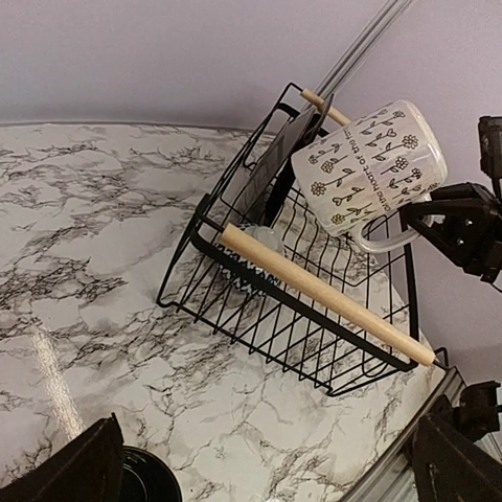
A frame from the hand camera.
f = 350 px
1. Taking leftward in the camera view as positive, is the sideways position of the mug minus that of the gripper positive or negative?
Negative.
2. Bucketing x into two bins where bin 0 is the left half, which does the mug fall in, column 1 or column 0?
Column 1.
